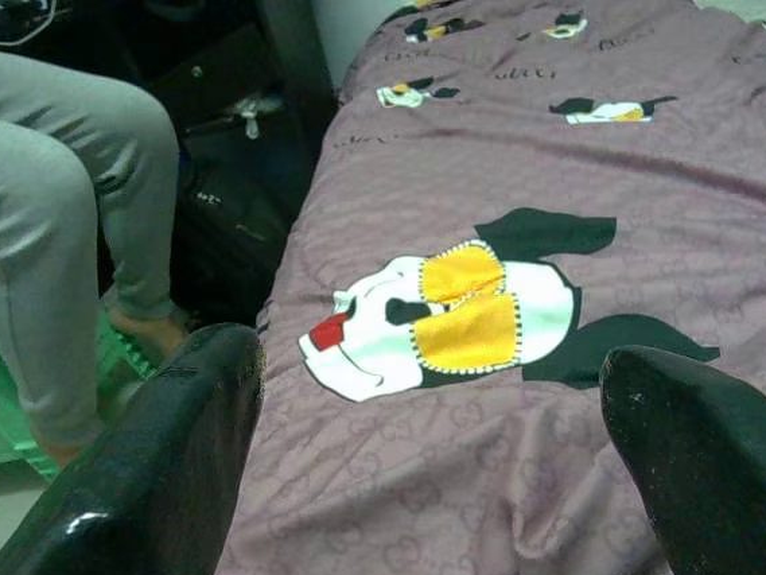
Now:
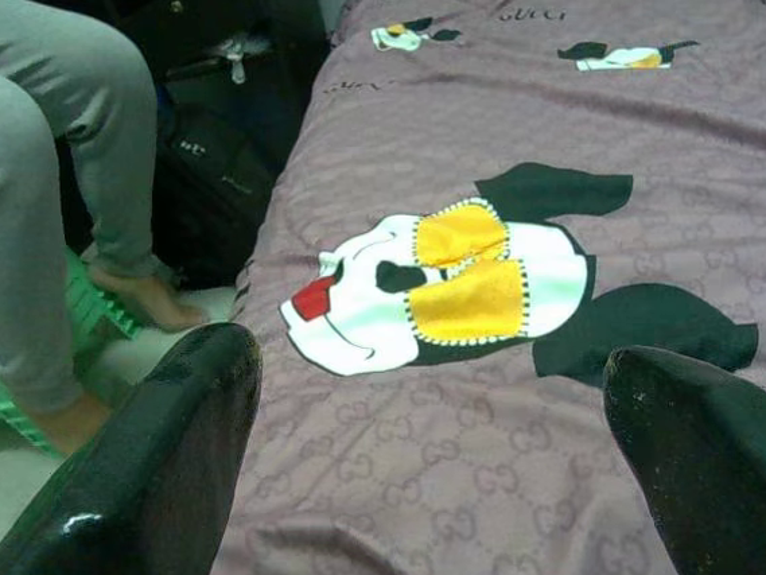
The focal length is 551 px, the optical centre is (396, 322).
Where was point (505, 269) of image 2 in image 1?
[500, 302]
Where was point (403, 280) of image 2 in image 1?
[409, 315]
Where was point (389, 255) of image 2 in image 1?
[398, 292]
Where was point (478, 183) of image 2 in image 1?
[477, 227]
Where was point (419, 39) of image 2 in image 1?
[421, 97]
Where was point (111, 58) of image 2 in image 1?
[139, 116]
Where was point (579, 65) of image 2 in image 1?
[569, 119]
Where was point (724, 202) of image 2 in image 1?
[699, 240]
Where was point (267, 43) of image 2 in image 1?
[279, 102]
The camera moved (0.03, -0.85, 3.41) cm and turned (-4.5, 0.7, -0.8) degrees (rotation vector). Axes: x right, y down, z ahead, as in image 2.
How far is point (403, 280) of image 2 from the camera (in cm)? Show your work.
Same point in image 1: (409, 315)
Lens distortion: small
With the camera's turn undone = (409, 315) rotated by (4.5, -0.7, 0.8) degrees = (403, 272)
Shift in y = 272 - 280 = -8 px, too small to triangulate
Depth ≈ 34.5 cm
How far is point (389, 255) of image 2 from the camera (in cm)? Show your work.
Same point in image 1: (398, 292)
Lens distortion: small
With the camera's turn undone = (398, 292) rotated by (4.5, -0.7, 0.8) degrees = (392, 248)
Shift in y = 248 - 255 = -7 px, too small to triangulate
Depth ≈ 37.3 cm
